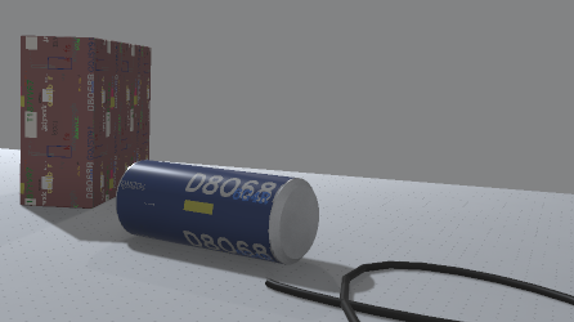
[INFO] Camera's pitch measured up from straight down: 84°
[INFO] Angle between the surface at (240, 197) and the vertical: 33°
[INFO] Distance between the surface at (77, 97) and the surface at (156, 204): 176 millimeters
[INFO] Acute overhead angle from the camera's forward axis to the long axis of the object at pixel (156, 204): 57°
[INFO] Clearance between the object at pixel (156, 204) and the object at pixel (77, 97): 101 millimeters
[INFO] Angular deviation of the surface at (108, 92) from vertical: 0°
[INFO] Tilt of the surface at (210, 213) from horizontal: 84°
